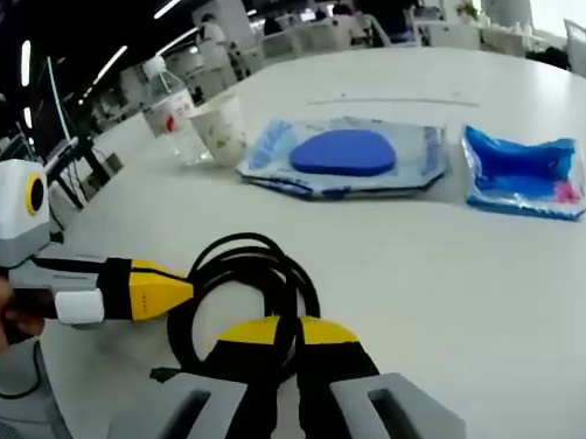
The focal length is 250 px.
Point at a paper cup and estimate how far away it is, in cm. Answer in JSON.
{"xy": [216, 119], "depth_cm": 26.6}
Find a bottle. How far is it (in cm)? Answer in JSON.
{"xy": [169, 105], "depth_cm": 29.7}
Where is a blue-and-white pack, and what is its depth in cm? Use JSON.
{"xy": [421, 162], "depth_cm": 18.7}
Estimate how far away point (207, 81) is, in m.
3.489
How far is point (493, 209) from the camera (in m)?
0.139
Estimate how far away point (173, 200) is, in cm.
30.3
